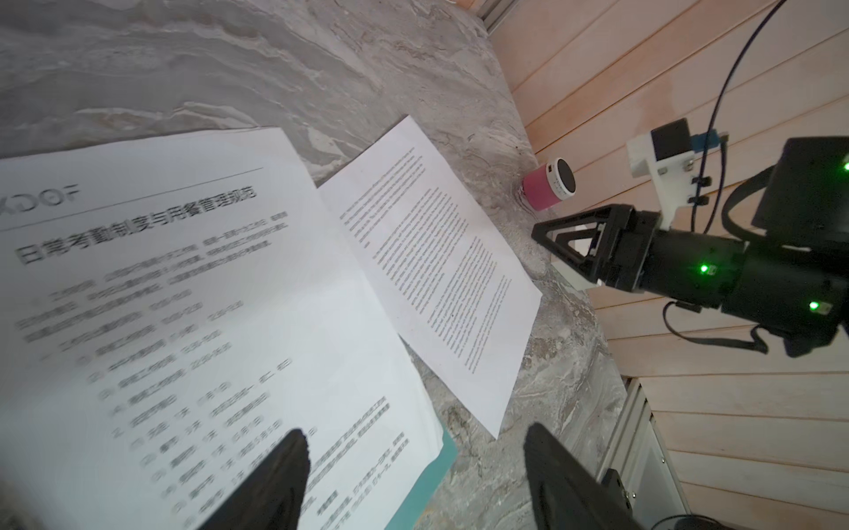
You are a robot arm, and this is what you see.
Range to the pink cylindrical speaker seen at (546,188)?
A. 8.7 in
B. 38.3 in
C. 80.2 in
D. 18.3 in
D.

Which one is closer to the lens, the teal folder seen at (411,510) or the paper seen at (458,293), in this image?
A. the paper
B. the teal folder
B.

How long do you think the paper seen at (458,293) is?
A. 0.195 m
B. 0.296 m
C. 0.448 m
B.

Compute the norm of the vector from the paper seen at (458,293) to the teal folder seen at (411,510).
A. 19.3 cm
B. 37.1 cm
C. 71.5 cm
A.

